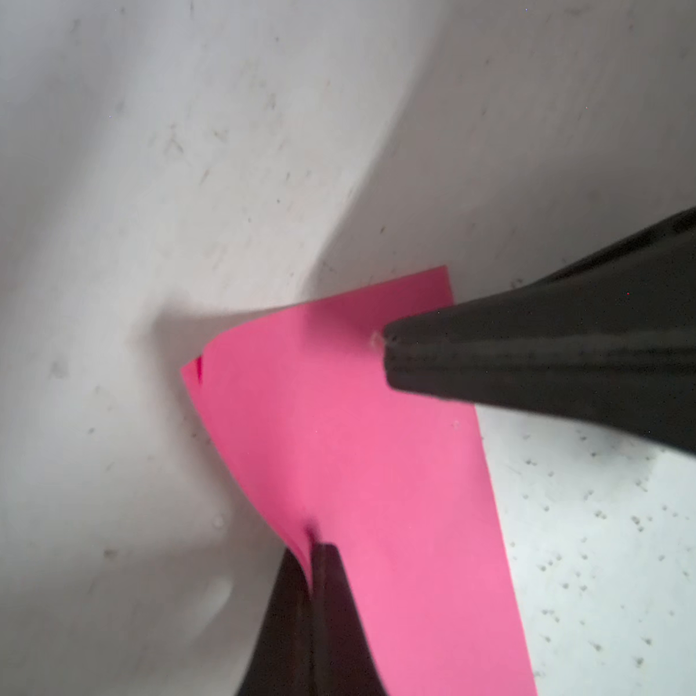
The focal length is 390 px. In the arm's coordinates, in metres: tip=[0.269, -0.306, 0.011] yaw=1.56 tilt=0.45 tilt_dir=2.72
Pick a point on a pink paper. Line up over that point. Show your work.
Pink paper: at (355, 460)
Going straight down, the gripper lands at: (315, 556)
Offset right in the picture ≈ 0.010 m
Offset up in the picture ≈ 0.022 m
Picture right, in the arm's axes = (cos(yaw), sin(yaw)) = (cos(1.56), sin(1.56)) = (0.011, 1.000)
Picture up, in the arm's axes = (-sin(yaw), cos(yaw)) = (-1.000, 0.011)
Move = offset right × picture right + offset up × picture up = 0.010 × (0.011, 1.000) + 0.022 × (-1.000, 0.011) = (-0.022, 0.010) m
Goal = tip + move = (0.269, -0.306) + (-0.022, 0.010) = (0.247, -0.296) m
Length of the move = √((-0.022)² + 0.010²) = 0.024 m
Lined up already (within 0.02 m)? 0.024 ≥ 0.02, so no
